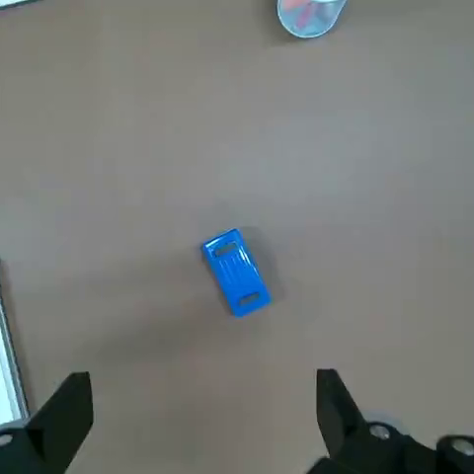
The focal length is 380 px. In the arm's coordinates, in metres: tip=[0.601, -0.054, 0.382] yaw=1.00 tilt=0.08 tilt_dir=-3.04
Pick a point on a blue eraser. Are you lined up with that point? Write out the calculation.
Blue eraser: pixel (236, 274)
Where the gripper would land: (235, 266)
Offset right in the image ~ 0.001 m
Offset up in the image ~ -0.010 m
Image right, in the arm's axes = (cos(yaw), sin(yaw)) = (cos(1.00), sin(1.00)) = (0.540, 0.841)
Image up, in the arm's axes = (-sin(yaw), cos(yaw)) = (-0.841, 0.540)
Move = offset right * image right + offset up * image up = 0.001 * (0.540, 0.841) + (-0.010) * (-0.841, 0.540) = (0.009, -0.005) m
Goal = tip + move = (0.601, -0.054) + (0.009, -0.005) = (0.610, -0.059) m
Length of the move = sqrt(0.009**2 + (-0.005)**2) = 0.010 m
Lined up (within 0.02 m)? 0.010 < 0.02, so yes
